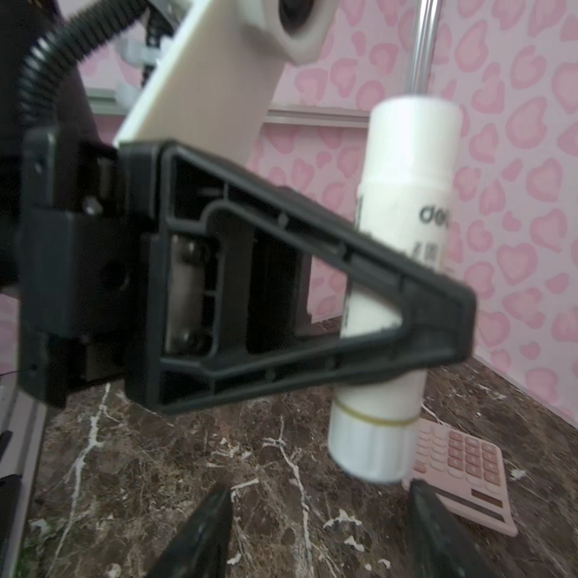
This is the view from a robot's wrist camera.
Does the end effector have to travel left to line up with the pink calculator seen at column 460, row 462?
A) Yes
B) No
B) No
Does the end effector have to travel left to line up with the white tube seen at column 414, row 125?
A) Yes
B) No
B) No
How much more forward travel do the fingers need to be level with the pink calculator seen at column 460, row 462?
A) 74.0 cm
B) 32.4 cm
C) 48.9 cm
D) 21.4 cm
D) 21.4 cm
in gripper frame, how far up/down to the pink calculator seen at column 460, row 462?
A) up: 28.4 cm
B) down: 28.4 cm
B) down: 28.4 cm
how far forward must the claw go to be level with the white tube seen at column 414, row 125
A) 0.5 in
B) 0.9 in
B) 0.9 in
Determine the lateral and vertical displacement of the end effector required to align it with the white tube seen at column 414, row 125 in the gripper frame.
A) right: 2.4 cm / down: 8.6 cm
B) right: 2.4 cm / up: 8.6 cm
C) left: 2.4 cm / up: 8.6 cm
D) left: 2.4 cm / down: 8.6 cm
B) right: 2.4 cm / up: 8.6 cm
